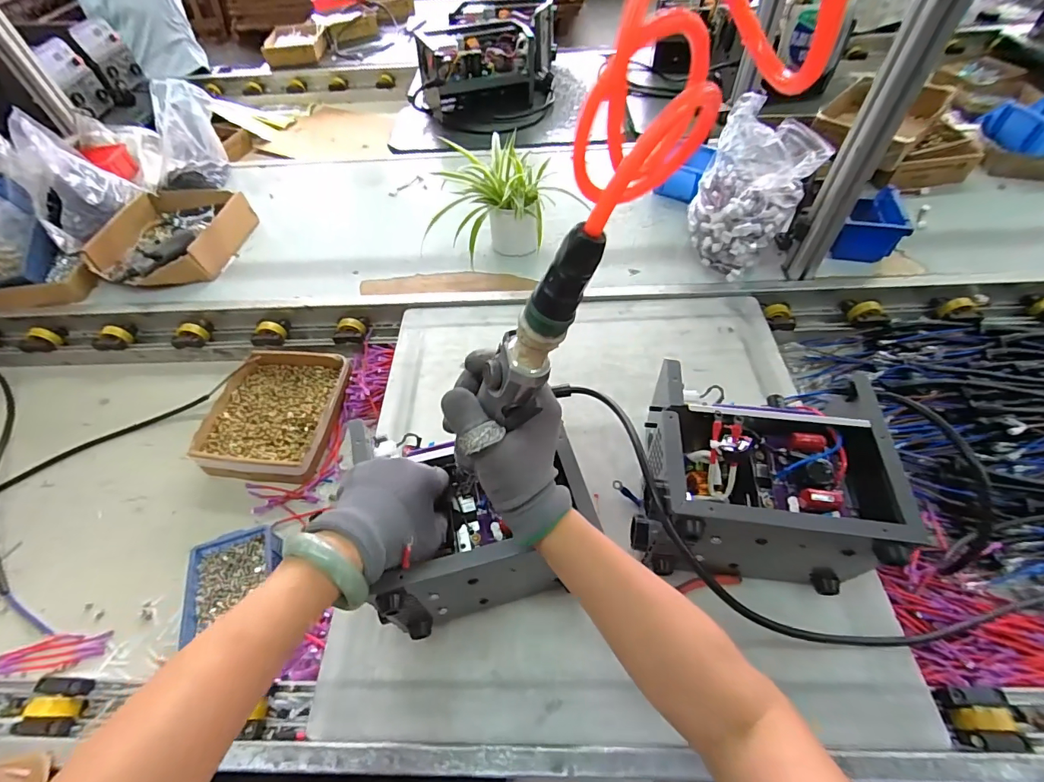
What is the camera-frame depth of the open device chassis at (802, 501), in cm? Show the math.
Opposite edges: (629, 533), (927, 533)
Actual size across the line of sight ≈ 30.2 cm
Size in pixels = 927 − 629 = 298 px
Focal length ≈ 450 px
Depth = focal length × actual size / size in pixels = 450 × 30.2 / 298 = 45.6 cm
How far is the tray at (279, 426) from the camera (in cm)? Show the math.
Opposite edges: (189, 456), (349, 360)
Actual size across the line of sight ≈ 30.5 cm
Size in pixels = √((349 − 189)² + (456 − 360)²) = 187 px
Depth = focal length × actual size / size in pixels = 450 × 30.5 / 187 = 73.4 cm
